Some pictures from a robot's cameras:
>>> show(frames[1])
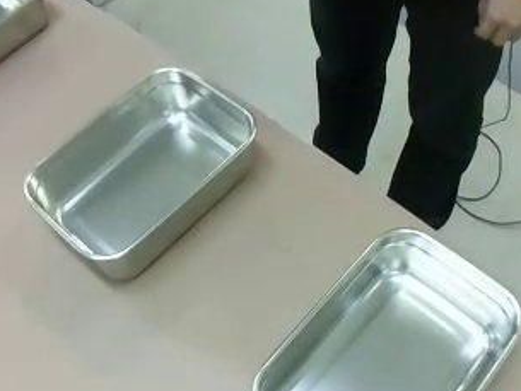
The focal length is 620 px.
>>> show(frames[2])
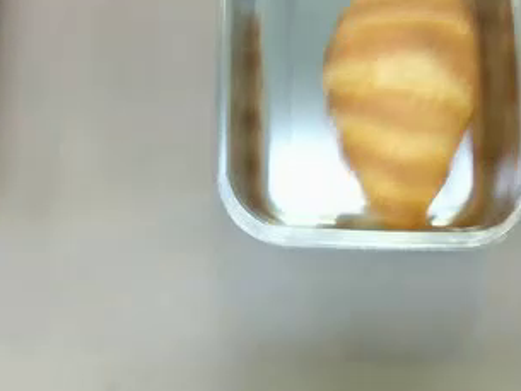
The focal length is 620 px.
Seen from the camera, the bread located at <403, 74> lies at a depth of 253 millimeters.
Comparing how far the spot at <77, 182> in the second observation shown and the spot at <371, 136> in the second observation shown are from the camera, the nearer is the spot at <371, 136> in the second observation shown.
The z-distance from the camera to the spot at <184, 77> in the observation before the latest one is 556 millimeters.
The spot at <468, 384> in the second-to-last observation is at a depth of 436 millimeters.
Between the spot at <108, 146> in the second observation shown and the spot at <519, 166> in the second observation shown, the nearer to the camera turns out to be the spot at <519, 166> in the second observation shown.
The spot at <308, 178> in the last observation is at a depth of 300 millimeters.
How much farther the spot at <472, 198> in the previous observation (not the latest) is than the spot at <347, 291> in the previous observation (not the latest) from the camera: 1159 millimeters.
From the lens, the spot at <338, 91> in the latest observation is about 266 millimeters away.
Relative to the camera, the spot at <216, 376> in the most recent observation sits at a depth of 296 millimeters.
